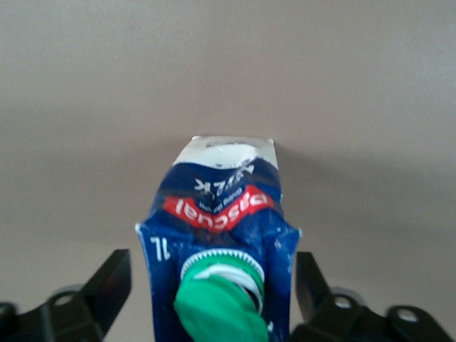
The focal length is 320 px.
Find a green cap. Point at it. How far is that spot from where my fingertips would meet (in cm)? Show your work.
Where the fingertips would meet: pixel (216, 262), depth ≈ 16.4 cm
Green cap: pixel (215, 308), depth ≈ 10.1 cm
Forward = object depth − fingertip depth = 10.1 − 16.4 = -6.3 cm
Right of the fingertips ≈ 0.4 cm
Down from the fingertips ≈ -0.8 cm
Straight-line distance = √(forward² + right² + down²) = √((-6.3)² + 0.4² + (-0.8)²) = 6.4 cm
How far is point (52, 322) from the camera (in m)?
0.098
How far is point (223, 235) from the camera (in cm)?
12.3
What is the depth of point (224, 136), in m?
0.292
